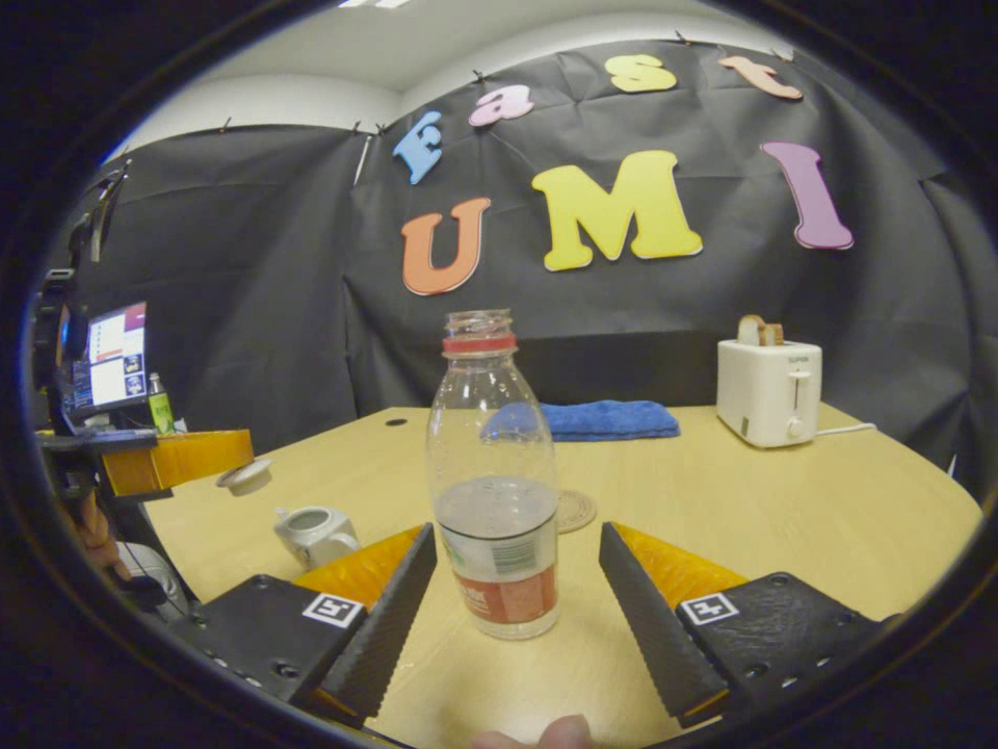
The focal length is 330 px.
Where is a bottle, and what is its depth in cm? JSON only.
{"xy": [488, 433], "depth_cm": 13.6}
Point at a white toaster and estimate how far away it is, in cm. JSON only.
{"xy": [769, 376], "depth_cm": 36.2}
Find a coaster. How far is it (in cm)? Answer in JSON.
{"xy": [575, 513], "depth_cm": 32.6}
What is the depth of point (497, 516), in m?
0.135
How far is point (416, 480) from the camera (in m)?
0.443
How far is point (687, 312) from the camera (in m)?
0.599
